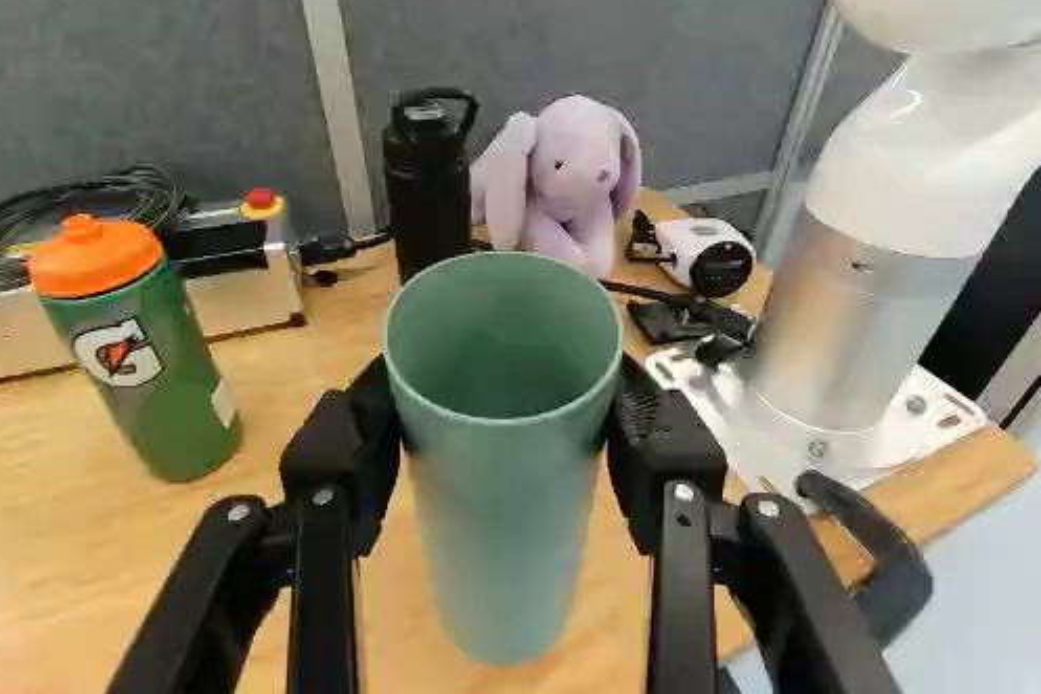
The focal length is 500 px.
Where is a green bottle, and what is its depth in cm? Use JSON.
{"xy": [164, 386], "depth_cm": 34.6}
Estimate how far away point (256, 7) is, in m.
0.562
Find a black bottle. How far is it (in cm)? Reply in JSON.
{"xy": [428, 189], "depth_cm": 40.1}
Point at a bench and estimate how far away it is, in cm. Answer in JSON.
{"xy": [9, 533], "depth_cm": 35.9}
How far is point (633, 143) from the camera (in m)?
0.609
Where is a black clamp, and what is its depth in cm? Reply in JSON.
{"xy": [880, 546], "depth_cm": 33.5}
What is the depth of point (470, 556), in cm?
16.6
